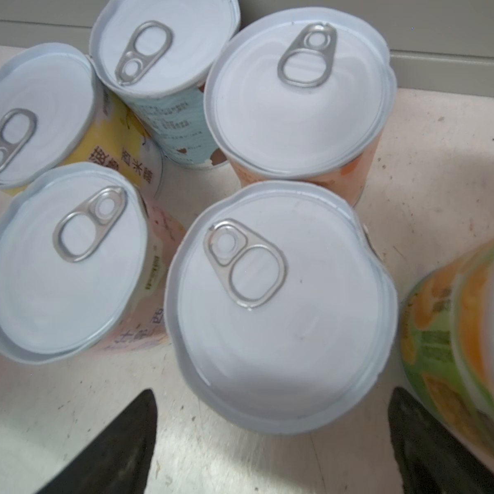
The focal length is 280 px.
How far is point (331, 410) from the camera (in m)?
0.079
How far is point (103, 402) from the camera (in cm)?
15.2
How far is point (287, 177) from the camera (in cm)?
10.1
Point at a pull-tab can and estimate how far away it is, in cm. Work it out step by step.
Position in the image: (82, 244)
Opposite edges: (63, 358), (95, 164)
Span in the image = √((95 - 63)² + (358 - 164)²) = 197 px
True span ≈ 7.2 cm
Depth = focal length × true span / span in the image = 280 × 7.2 / 197 = 10.2 cm
